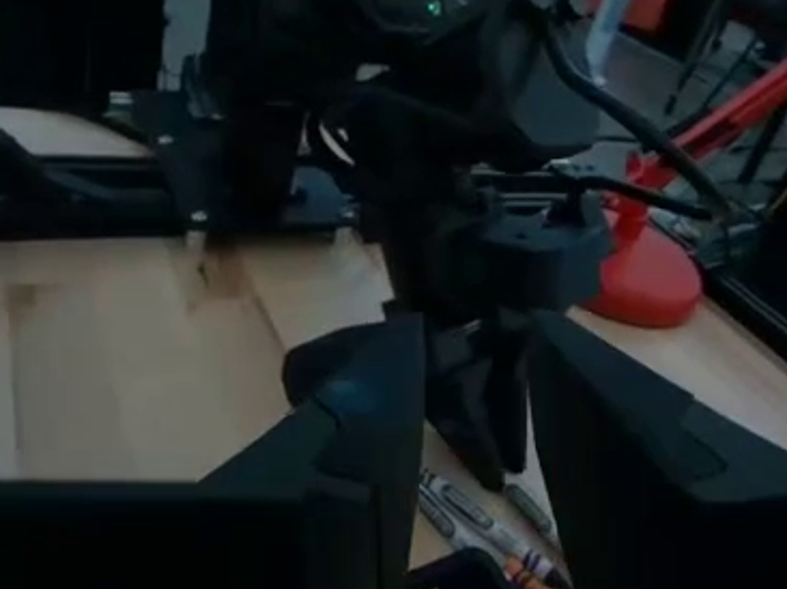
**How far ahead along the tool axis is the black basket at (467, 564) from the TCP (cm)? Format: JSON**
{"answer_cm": 9.5}

